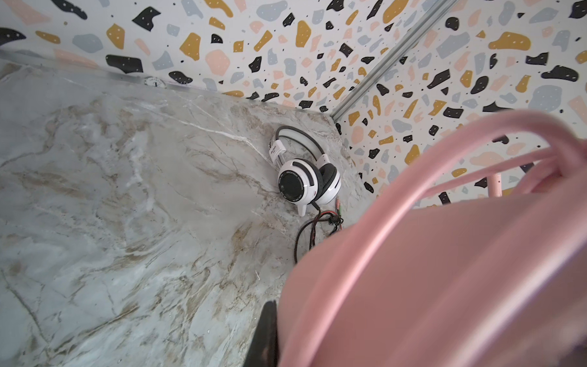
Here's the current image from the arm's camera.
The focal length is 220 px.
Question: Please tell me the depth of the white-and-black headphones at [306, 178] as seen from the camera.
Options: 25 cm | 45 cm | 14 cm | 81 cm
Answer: 45 cm

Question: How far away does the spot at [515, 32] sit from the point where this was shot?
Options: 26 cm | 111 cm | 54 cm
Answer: 54 cm

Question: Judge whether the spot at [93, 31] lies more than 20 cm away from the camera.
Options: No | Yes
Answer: Yes

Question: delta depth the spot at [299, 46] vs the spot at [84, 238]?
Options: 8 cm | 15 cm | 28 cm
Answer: 28 cm

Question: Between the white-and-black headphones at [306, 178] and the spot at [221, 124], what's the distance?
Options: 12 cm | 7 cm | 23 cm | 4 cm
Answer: 23 cm

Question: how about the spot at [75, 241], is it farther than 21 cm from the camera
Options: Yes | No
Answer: Yes

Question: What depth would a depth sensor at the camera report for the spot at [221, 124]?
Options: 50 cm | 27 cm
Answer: 50 cm

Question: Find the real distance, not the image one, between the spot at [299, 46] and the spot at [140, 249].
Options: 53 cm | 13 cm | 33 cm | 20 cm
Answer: 53 cm

